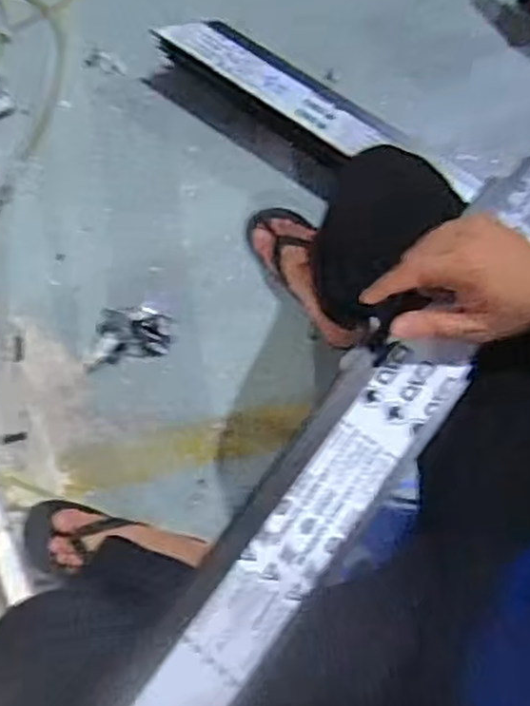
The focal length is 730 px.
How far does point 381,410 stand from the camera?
569mm

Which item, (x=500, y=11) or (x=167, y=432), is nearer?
(x=167, y=432)

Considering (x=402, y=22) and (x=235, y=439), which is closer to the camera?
(x=235, y=439)

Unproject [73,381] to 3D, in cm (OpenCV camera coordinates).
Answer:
(-31.3, 4.6, 119.4)

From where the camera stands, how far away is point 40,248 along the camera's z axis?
1.231 metres

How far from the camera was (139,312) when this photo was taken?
3.906 ft

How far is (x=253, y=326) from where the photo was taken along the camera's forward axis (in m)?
1.222

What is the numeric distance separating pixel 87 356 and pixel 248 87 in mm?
525

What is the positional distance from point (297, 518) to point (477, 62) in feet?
3.477

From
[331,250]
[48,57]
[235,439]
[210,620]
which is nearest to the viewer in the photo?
[210,620]

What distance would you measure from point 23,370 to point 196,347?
0.287 m

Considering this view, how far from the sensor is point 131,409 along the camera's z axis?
3.891 ft

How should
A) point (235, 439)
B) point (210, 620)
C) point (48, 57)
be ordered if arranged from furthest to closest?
point (48, 57), point (235, 439), point (210, 620)

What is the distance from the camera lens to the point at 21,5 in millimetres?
1344

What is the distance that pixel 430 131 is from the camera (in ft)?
4.078

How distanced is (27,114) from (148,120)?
0.219 meters

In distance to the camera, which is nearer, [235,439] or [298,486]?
[298,486]

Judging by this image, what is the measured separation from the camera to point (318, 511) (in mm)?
545

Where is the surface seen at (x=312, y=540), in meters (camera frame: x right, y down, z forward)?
(0.034, 0.134, 0.539)

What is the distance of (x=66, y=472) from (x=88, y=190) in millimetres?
479

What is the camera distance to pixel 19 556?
1.054 meters

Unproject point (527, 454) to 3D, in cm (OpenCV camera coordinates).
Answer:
(20.5, 7.9, 58.4)

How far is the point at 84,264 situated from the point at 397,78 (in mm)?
648
